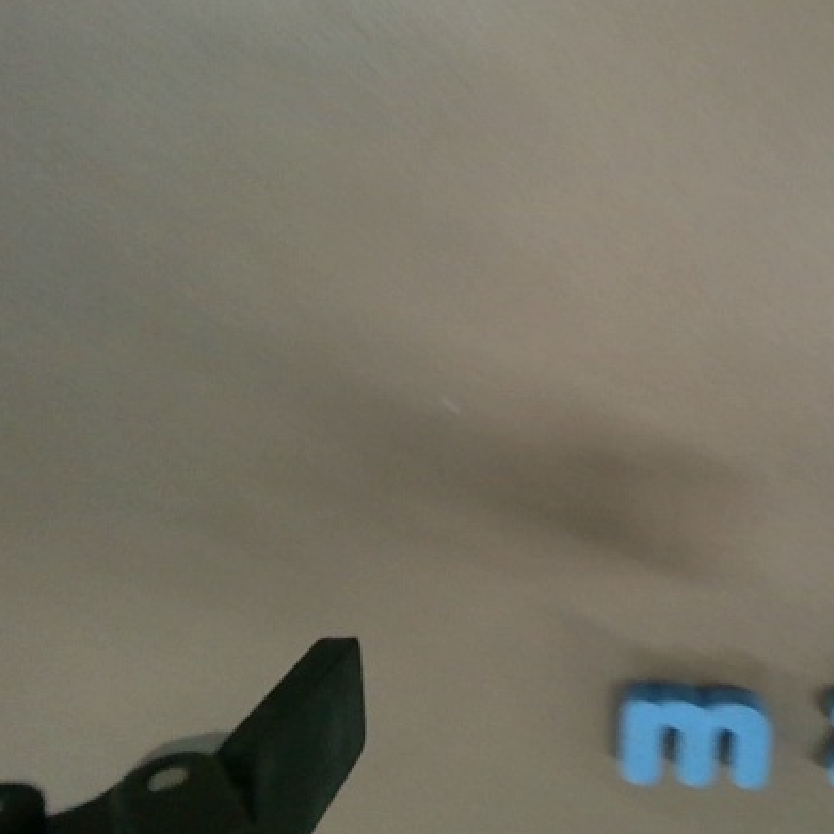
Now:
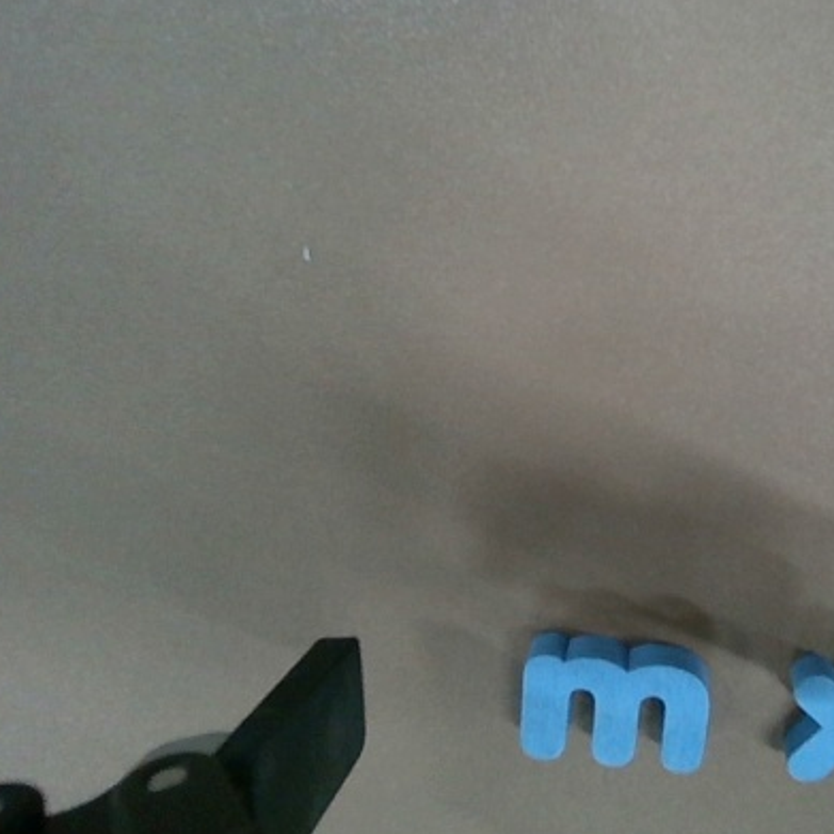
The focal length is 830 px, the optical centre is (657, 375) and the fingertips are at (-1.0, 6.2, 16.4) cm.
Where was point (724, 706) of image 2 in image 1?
[780, 733]
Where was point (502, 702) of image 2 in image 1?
[599, 738]
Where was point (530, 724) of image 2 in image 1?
[627, 755]
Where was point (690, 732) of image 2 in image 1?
[754, 756]
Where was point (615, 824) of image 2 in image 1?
out of view
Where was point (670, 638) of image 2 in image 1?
[735, 682]
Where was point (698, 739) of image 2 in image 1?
[761, 761]
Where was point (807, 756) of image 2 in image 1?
out of view
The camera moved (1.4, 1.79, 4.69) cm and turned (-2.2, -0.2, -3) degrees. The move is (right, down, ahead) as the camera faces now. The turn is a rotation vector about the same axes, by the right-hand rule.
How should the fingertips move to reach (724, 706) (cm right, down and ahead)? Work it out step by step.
Same point in image 1: (780, 733)
Lens distortion: small
Without the rotation = (780, 733) rotated by (2.2, 0.2, 3) degrees = (763, 702)
Shift in x = 763 - 724 = 39 px
Pixels from centre = 763 - 657 = 106 px
Depth = (focal length * move right - pixels from centre * move ahead) / shift = (830 * 1.4 - 106 * 4.69) / 39 = (1162 - 497.14) / 39 = 664.86 / 39 = 17.0 cm
Right of the camera = (x - centre x) * depth / focal length = (724 - 657) * 17.0 / 830 = 1.4 cm
Down from the camera = (y - centre y) * depth / focal length = (706 - 375) * 17.0 / 830 = 6.8 cm
Offset = (right, down, depth) - fingertips = (1.4, 6.8, 17.0) - (-1.0, 6.2, 16.4) = (2.4, 0.6, 0.6) cm
Between the fingers? maybe
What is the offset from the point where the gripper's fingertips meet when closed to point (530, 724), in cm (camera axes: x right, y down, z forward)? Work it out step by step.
Same point in image 1: (627, 755)
Lens distortion: small
Without the rotation = (627, 755) rotated by (2.2, 0.2, 3) degrees = (612, 715)
Shift in x = 612 - 530 = 82 px
Pixels from centre = 612 - 657 = -45 px
Depth = (focal length * move right - pixels from centre * move ahead) / shift = (830 * 1.4 - (-45) * 4.69) / 82 = (1162 - (-211.05)) / 82 = 1373.05 / 82 = 16.7 cm
Right of the camera = (x - centre x) * depth / focal length = (530 - 657) * 16.7 / 830 = -2.6 cm
Down from the camera = (y - centre y) * depth / focal length = (724 - 375) * 16.7 / 830 = 7.0 cm
Offset = (right, down, depth) - fingertips = (-2.6, 7.0, 16.7) - (-1.0, 6.2, 16.4) = (-1.6, 0.8, 0.3) cm
Between the fingers? yes
